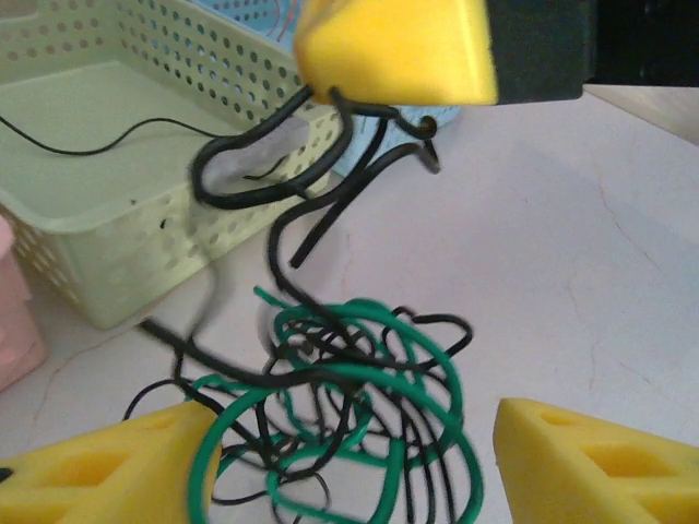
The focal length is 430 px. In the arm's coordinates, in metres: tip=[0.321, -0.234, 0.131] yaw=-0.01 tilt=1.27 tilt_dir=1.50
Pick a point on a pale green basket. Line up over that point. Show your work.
Pale green basket: pixel (91, 68)
Going straight down, the gripper lands: below the image
Error right in the image ≈ -0.232 m
Error up in the image ≈ 0.365 m
Image right, in the arm's axes = (cos(yaw), sin(yaw)) = (cos(-0.01), sin(-0.01)) = (1.000, -0.010)
Image up, in the arm's axes = (-sin(yaw), cos(yaw)) = (0.010, 1.000)
Move = error right · image right + error up · image up = -0.232 · (1.000, -0.010) + 0.365 · (0.010, 1.000) = (-0.228, 0.367) m
Target = tip + move = (0.321, -0.234) + (-0.228, 0.367) = (0.093, 0.133) m
Length of the move = √((-0.228)² + 0.367²) = 0.432 m
Lined up before the move (within 0.02 m)? 0.432 ≥ 0.02, so no
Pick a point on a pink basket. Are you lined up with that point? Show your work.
Pink basket: pixel (23, 349)
Going straight down, the gripper lands: below the image
Error right in the image ≈ -0.132 m
Error up in the image ≈ 0.064 m
Image right, in the arm's axes = (cos(yaw), sin(yaw)) = (cos(-0.01), sin(-0.01)) = (1.000, -0.010)
Image up, in the arm's axes = (-sin(yaw), cos(yaw)) = (0.010, 1.000)
Move = error right · image right + error up · image up = -0.132 · (1.000, -0.010) + 0.064 · (0.010, 1.000) = (-0.131, 0.065) m
Target = tip + move = (0.321, -0.234) + (-0.131, 0.065) = (0.190, -0.169) m
Length of the move = √((-0.131)² + 0.065²) = 0.146 m
Lined up (within 0.02 m)? 0.146 ≥ 0.02, so no
